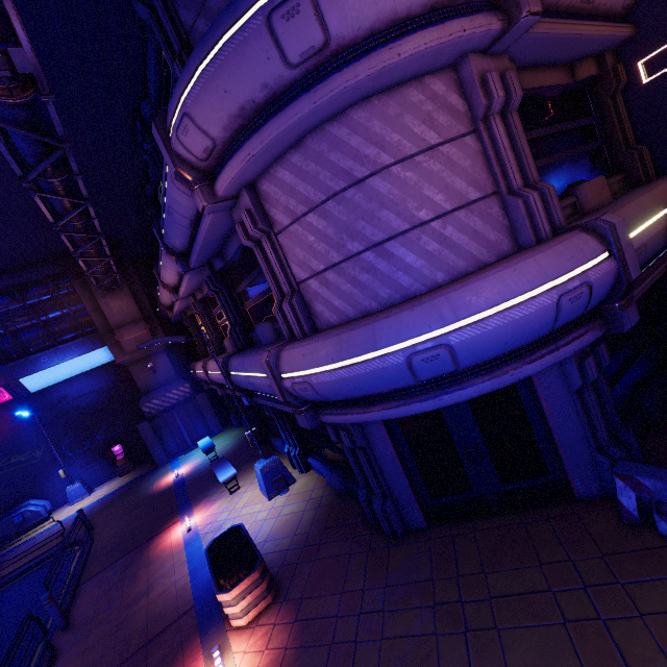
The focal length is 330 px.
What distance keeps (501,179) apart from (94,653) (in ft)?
42.0

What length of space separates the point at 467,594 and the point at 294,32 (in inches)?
334

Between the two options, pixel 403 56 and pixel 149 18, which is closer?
pixel 403 56

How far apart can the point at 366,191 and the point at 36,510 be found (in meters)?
24.3

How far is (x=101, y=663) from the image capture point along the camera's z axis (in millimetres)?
7188

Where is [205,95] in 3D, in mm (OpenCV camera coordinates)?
(-1841, -3434, 4809)

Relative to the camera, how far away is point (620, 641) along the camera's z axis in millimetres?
4086

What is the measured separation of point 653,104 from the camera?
729cm

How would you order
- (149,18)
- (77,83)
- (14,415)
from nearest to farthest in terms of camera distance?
(149,18), (77,83), (14,415)

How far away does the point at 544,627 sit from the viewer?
4.53 meters

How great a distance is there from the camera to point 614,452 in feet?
19.0

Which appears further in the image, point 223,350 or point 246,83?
point 223,350

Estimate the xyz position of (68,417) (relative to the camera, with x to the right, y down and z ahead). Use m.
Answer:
(-16.37, 5.18, 20.58)

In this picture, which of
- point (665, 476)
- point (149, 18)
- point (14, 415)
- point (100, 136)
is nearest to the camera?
point (665, 476)

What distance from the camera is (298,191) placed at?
5.64 meters

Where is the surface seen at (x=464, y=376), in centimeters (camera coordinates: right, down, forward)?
(197, 65, 503)

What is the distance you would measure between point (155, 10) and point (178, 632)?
12.5 metres

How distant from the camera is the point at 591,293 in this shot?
4.63m

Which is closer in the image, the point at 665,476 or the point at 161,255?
the point at 665,476

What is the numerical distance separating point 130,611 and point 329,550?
5515mm

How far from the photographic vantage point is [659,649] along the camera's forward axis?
12.7 ft

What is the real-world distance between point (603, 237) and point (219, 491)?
13827 mm

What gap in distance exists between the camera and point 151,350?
20.3m
